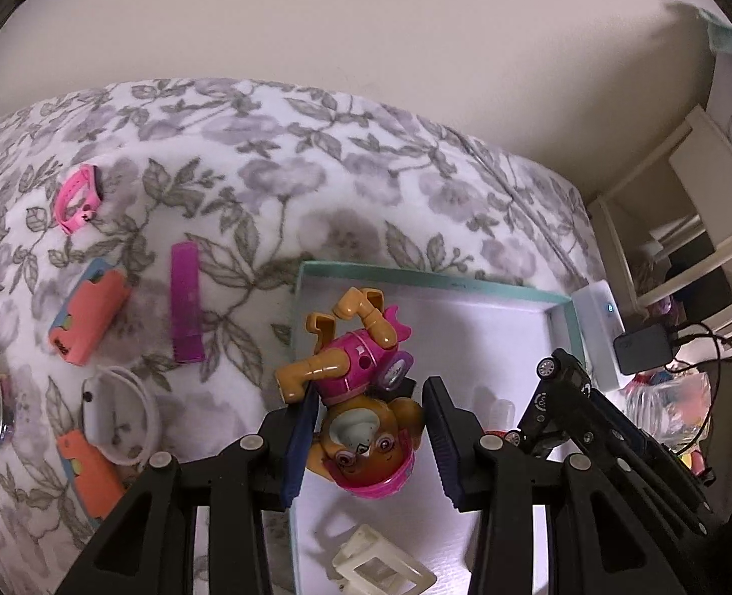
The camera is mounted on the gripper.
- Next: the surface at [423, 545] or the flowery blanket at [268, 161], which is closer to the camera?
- The surface at [423, 545].
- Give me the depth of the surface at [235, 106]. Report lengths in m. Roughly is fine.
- Roughly 0.25m.
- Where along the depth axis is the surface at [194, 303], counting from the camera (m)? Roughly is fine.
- Roughly 0.17m.
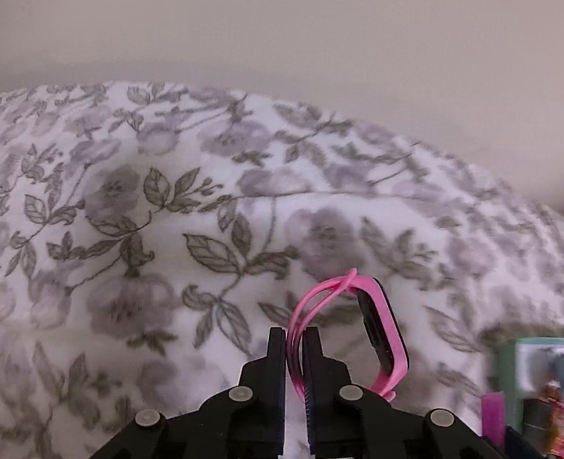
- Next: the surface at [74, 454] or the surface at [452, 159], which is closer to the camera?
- The surface at [74, 454].
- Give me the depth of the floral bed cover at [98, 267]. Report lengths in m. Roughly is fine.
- Roughly 0.21m.
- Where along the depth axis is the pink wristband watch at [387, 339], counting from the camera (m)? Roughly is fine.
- Roughly 0.11m.
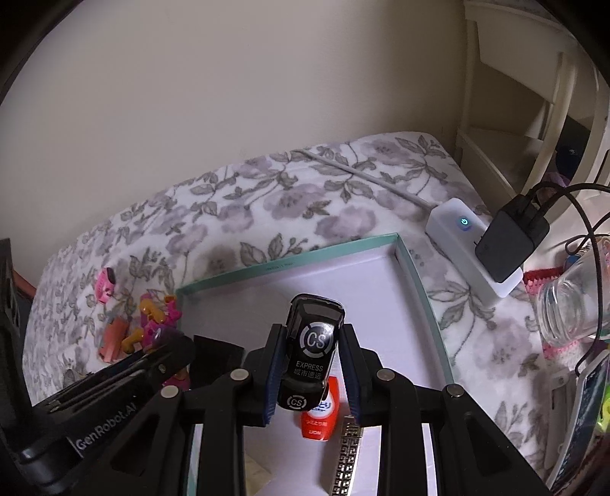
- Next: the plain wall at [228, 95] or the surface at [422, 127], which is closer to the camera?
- The plain wall at [228, 95].
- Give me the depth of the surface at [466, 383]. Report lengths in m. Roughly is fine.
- Roughly 0.15m.
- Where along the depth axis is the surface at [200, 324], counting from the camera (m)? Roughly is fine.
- Roughly 0.22m.
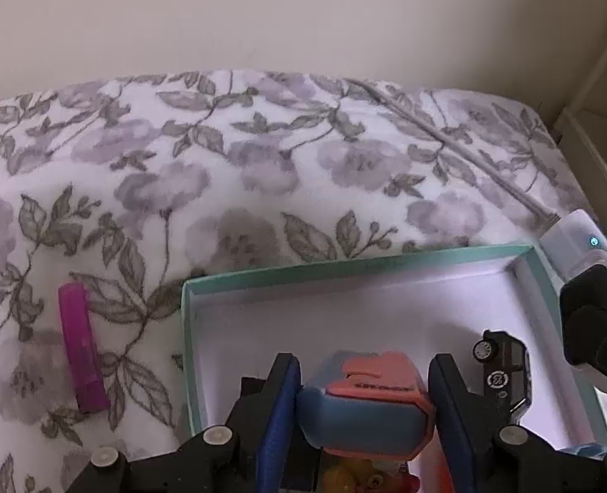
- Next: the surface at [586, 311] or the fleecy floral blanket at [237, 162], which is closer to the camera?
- The surface at [586, 311].
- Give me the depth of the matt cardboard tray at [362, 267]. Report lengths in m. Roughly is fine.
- Roughly 0.22m.
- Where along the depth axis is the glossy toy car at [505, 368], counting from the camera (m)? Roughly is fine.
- Roughly 0.18m.
